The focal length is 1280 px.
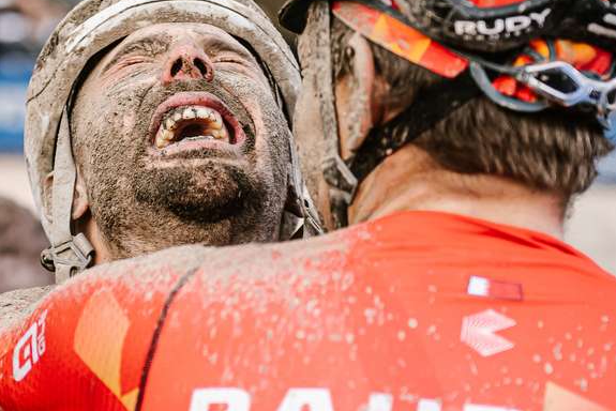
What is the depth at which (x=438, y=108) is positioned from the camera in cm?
193

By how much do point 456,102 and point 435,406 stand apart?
459 mm

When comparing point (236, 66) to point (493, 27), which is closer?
point (493, 27)

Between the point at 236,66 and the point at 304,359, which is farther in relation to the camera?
the point at 236,66

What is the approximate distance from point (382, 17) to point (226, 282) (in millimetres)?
472

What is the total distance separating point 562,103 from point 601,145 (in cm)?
15

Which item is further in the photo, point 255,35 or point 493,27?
point 255,35

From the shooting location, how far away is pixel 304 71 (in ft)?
6.94

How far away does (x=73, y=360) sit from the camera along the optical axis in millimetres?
1902

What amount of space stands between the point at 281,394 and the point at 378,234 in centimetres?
29

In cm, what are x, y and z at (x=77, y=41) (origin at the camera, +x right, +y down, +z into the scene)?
(-59, -42, 332)

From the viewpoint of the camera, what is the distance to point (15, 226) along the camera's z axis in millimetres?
5312

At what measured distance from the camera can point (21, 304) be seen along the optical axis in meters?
2.39

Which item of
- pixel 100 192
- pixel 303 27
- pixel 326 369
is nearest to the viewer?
pixel 326 369

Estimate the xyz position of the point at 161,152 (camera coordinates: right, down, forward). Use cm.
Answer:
(-35, -13, 304)

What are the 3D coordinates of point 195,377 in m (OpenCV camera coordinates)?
(-0.16, 0.25, 1.84)

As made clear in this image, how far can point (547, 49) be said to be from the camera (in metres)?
1.93

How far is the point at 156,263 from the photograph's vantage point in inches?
76.4

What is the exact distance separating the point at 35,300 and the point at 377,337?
91 cm

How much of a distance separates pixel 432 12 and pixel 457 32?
0.05m

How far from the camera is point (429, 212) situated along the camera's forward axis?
1943mm

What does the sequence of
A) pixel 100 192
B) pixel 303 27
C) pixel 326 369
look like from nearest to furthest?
pixel 326 369
pixel 303 27
pixel 100 192

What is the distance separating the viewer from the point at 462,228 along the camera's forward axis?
75.4 inches
